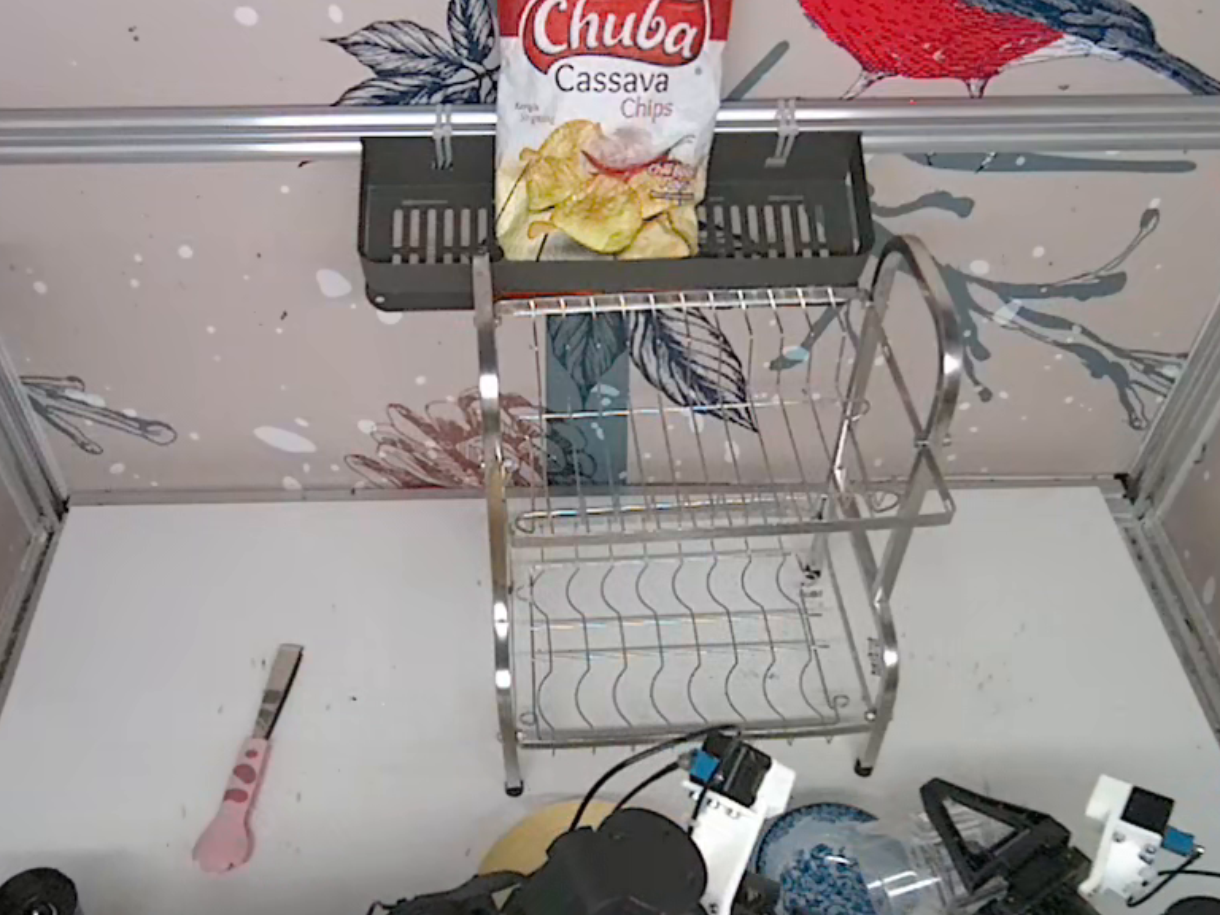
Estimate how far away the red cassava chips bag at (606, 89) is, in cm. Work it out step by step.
Edges: (496, 89), (717, 89)
Real span: about 16.5 cm
Span in the image = 717 - 496 = 221 px
Focal length: about 1150 px
Depth = focal length * real span / span in the image = 1150 * 16.5 / 221 = 85.9 cm
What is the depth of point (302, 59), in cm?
92.8
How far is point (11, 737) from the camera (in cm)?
105.5
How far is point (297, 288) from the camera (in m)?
1.10
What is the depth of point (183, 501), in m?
1.26
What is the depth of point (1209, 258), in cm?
106.8
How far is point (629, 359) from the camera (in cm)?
116.6
